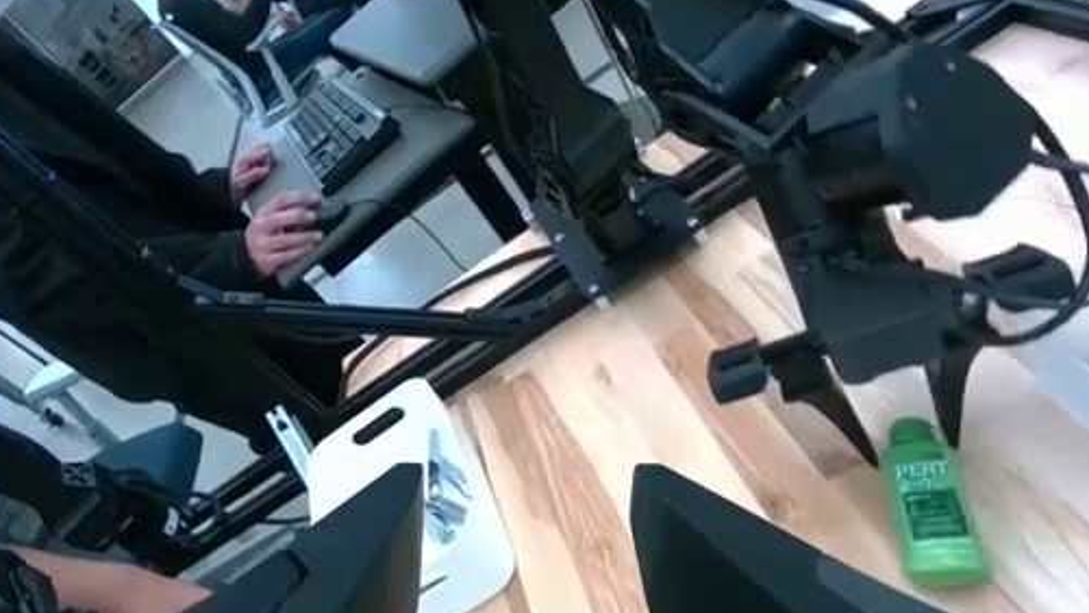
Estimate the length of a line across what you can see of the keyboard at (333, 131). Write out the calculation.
Actual size: about 14.4 cm
Opposite edges: (304, 158), (367, 102)
Apparent size = sqrt((367 - 304)^2 + (158 - 102)^2) = 84 px
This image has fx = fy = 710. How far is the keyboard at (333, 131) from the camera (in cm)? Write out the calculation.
Depth = focal length * actual size / apparent size = 710 * 14.4 / 84 = 121.7 cm
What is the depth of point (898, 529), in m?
0.39
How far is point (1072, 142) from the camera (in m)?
0.50
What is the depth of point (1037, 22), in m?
0.58
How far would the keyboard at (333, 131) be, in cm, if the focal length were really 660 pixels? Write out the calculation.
Depth = focal length * actual size / apparent size = 660 * 14.4 / 84 = 113.1 cm
